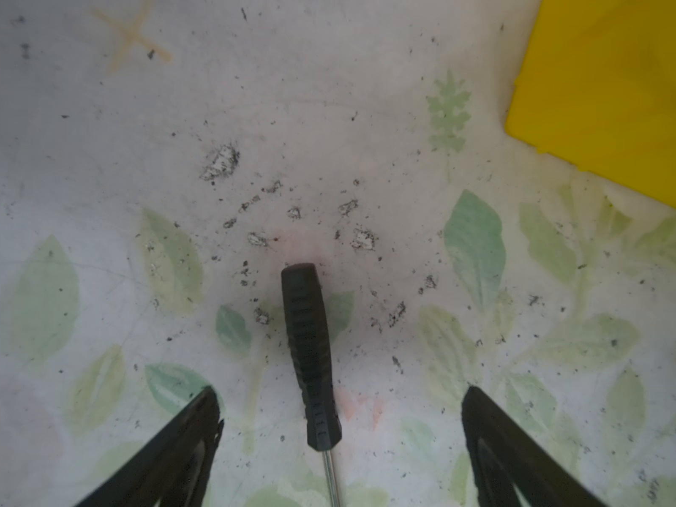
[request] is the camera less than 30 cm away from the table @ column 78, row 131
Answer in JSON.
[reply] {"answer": true}
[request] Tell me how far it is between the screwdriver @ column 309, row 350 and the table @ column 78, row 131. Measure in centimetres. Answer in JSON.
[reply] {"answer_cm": 12.6}
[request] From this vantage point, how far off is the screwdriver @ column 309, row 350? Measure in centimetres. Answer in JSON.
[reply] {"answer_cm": 11.3}
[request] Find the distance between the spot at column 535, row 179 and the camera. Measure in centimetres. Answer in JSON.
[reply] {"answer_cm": 13.7}
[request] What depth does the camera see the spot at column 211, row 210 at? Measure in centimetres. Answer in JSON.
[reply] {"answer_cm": 12.4}
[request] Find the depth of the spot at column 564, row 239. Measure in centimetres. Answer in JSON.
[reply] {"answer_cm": 14.0}
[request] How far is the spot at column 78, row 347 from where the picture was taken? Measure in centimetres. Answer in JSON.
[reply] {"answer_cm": 12.2}
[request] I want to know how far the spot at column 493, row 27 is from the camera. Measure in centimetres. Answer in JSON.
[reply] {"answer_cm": 13.1}
